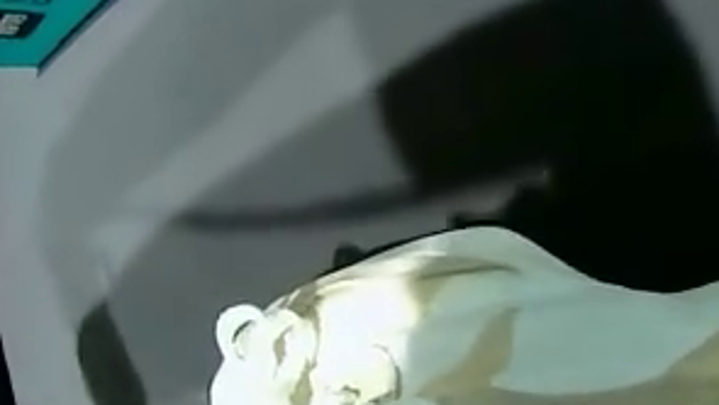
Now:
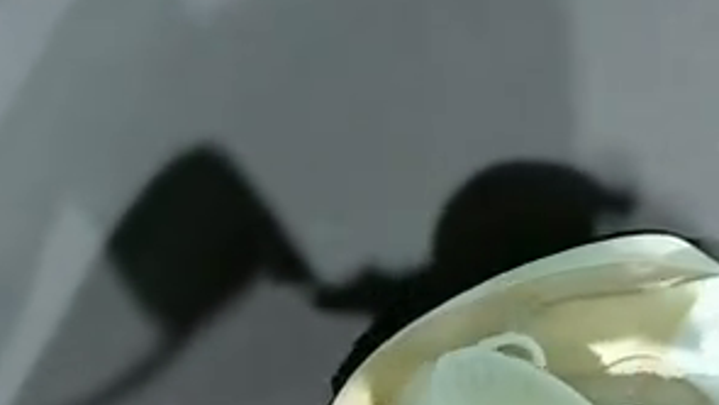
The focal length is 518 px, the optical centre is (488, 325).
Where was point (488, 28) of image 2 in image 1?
[362, 52]
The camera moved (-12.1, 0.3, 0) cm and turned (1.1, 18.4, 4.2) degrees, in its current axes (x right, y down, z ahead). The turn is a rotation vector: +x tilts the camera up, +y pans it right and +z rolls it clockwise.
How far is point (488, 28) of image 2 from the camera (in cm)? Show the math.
In image 1: (362, 52)
Lens distortion: too large to triangulate
Estimated depth ≈ 16.7 cm
